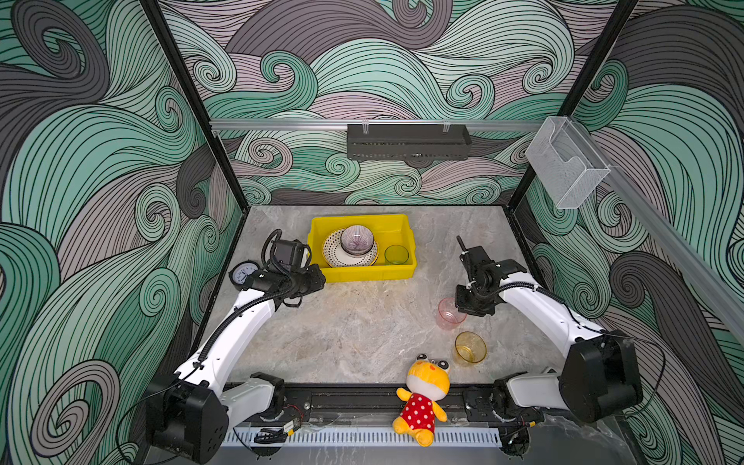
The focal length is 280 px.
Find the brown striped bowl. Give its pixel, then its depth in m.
(355, 240), 1.025 m
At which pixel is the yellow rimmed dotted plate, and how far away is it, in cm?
(333, 254), 102.7 cm
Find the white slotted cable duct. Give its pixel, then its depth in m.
(474, 436), 0.710 m
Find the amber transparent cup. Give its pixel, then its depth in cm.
(470, 350), 83.5 cm
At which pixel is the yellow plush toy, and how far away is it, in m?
(428, 382), 0.718 m
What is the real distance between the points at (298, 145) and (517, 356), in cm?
100.6
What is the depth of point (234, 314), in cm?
48.9
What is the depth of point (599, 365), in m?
0.410
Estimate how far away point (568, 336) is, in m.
0.449
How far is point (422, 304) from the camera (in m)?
0.946
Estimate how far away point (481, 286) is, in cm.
63.6
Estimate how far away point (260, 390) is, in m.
0.606
